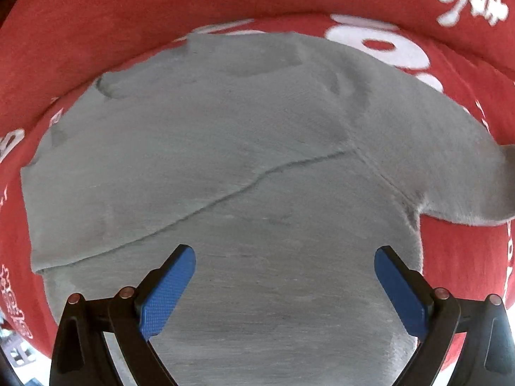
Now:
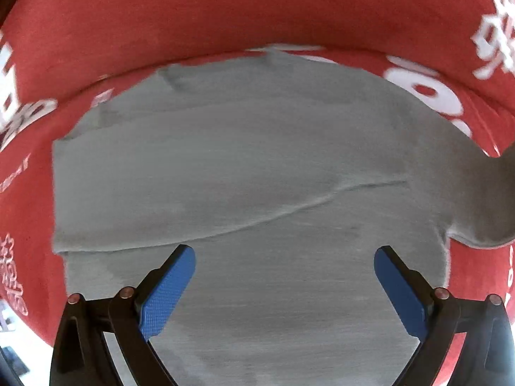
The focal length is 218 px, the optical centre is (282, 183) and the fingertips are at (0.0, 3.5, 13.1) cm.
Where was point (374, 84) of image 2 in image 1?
[307, 46]
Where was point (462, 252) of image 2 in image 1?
[443, 232]
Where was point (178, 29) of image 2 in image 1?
[101, 38]
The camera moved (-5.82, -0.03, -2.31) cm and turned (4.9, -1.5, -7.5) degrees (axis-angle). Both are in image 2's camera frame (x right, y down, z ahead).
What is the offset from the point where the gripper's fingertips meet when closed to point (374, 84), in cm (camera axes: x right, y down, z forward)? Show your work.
In image 1: (307, 46)
Lens distortion: too large to triangulate
Estimated depth ≈ 21.8 cm
Right of the camera ≈ 10.6 cm
Down from the camera ≈ -11.4 cm
From the fingertips = (right, down, depth) - fingertips = (10.6, -11.4, 21.8) - (0.0, 3.5, 13.1) = (10.6, -14.9, 8.7) cm
Between the fingers? no
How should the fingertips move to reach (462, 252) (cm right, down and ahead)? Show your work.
In image 1: (443, 232)
Lens distortion: too large to triangulate
Estimated depth ≈ 17.0 cm
Right of the camera ≈ 19.9 cm
Down from the camera ≈ 7.7 cm
From the fingertips = (right, down, depth) - fingertips = (19.9, 7.7, 17.0) - (0.0, 3.5, 13.1) = (19.9, 4.2, 3.9) cm
Between the fingers? no
